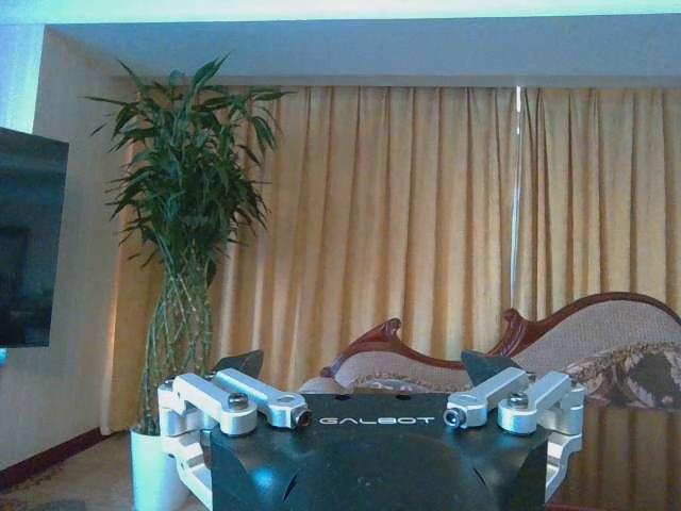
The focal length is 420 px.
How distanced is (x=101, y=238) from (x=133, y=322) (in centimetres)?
57.8

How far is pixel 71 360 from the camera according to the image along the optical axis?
7.783ft

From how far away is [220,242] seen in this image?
1973 mm

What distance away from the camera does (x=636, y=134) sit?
2.539 meters

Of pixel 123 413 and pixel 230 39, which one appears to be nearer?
pixel 230 39

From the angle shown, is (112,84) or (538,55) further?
(112,84)

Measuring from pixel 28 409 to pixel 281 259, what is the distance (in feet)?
5.023

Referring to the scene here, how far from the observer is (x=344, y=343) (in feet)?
8.450

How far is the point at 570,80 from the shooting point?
2.484 m

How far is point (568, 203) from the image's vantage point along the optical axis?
100.07 inches

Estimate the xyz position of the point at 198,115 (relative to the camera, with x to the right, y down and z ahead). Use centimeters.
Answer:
(-70.9, -71.2, 204.6)

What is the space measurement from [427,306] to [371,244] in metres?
0.505

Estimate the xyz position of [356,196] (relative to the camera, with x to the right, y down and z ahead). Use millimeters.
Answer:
(89, -406, 2650)

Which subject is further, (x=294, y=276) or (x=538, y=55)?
(x=294, y=276)

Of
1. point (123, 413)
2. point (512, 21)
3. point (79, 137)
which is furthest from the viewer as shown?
point (123, 413)

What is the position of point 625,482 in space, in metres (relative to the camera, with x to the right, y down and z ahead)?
(0.328, 0.259, 0.484)

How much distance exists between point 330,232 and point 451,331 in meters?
0.961

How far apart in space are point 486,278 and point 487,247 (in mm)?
187

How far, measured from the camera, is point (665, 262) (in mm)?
2443

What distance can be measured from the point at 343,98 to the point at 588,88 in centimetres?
154.1

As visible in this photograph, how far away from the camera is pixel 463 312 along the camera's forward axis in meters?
2.523

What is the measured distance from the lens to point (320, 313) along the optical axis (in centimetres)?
261.2

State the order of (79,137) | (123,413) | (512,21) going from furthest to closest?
(123,413) → (79,137) → (512,21)
